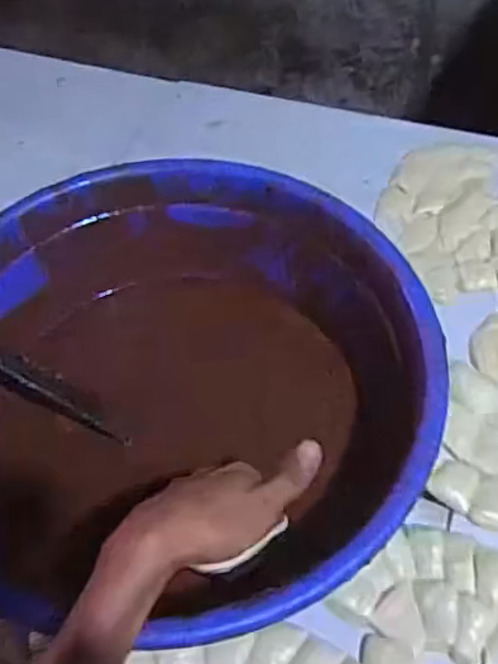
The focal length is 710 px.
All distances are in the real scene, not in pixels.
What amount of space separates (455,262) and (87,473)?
0.445 meters

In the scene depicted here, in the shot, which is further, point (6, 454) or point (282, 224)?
point (282, 224)

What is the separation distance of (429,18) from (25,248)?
859mm

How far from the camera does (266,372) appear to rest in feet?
2.361

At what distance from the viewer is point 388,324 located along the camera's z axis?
60.0cm

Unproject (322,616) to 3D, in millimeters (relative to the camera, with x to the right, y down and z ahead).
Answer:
(54, 215, 568)

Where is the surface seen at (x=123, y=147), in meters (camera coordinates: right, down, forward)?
(-0.176, -0.259, 0.958)

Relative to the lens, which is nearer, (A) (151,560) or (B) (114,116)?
(A) (151,560)

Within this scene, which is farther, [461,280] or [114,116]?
[114,116]

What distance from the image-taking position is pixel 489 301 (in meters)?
0.749

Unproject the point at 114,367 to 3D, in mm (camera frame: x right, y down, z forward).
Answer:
(-145, 35, 747)

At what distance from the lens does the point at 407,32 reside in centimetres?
121.3

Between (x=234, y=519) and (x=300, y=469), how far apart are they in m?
0.053

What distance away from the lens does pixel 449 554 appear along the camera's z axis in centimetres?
59.3

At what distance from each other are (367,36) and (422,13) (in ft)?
0.340

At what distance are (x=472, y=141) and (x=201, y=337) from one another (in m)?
0.450

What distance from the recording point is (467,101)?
1.248m

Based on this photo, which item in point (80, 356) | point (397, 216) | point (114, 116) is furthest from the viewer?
point (114, 116)

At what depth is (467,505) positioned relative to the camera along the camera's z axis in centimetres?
62.4

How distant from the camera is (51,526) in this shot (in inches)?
22.94

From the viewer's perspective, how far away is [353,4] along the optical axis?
121.7 centimetres

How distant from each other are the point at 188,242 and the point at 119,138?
13.60 inches

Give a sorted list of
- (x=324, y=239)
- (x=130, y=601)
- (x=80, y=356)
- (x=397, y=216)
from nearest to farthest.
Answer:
(x=130, y=601), (x=324, y=239), (x=80, y=356), (x=397, y=216)
